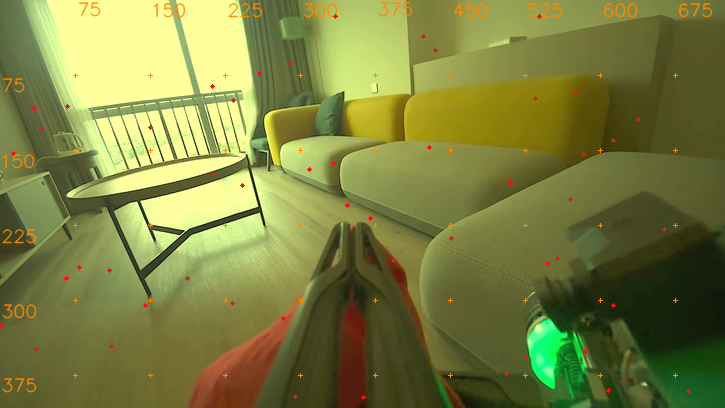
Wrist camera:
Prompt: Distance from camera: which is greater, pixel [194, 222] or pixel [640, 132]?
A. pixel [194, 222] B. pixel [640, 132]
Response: A. pixel [194, 222]

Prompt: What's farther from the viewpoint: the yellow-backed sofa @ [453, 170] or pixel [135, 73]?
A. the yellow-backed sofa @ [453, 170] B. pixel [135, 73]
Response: B. pixel [135, 73]

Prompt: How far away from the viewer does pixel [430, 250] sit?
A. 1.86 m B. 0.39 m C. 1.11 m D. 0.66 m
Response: D. 0.66 m

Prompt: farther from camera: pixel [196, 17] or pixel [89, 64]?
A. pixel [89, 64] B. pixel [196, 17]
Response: B. pixel [196, 17]

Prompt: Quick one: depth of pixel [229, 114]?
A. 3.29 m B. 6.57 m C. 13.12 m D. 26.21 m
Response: A. 3.29 m

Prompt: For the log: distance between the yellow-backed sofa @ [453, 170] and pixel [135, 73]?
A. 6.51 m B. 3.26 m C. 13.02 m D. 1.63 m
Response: B. 3.26 m

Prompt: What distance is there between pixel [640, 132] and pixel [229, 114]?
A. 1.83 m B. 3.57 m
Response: B. 3.57 m

